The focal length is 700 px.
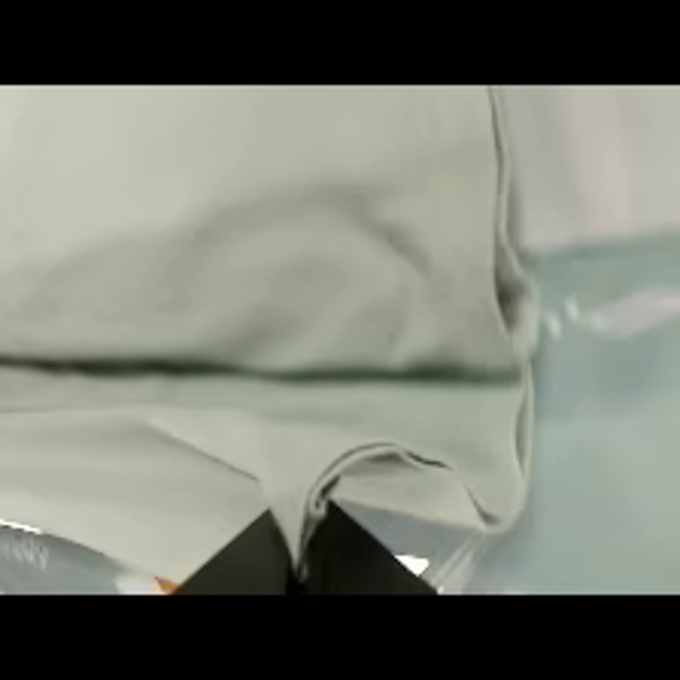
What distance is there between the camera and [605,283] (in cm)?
19.7

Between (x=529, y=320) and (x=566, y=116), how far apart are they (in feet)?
0.192

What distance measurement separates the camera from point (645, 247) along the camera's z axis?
189 millimetres

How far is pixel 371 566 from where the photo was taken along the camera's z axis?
0.144 meters

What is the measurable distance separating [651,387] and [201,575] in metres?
0.140

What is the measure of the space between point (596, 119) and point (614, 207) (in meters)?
0.024

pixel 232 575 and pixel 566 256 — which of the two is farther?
pixel 566 256

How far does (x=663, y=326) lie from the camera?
19.2 cm

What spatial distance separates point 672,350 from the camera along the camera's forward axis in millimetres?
193

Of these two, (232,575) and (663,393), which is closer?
(232,575)

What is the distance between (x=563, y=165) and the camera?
19.4cm

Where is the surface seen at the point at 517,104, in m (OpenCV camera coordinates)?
(0.062, -0.077, 0.196)

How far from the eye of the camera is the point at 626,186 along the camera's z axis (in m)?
0.187

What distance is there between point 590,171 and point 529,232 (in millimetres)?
23

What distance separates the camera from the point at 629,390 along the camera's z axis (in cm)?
20.3

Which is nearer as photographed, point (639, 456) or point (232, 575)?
point (232, 575)

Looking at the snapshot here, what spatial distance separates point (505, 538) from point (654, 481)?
2.12 inches

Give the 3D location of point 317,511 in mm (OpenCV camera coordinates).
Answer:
(6, 35, 180)

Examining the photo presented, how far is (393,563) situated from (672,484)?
108mm

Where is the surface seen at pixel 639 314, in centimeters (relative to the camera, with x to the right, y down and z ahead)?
(9.6, -1.8, 19.5)

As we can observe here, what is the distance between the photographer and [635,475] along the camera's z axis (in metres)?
0.210
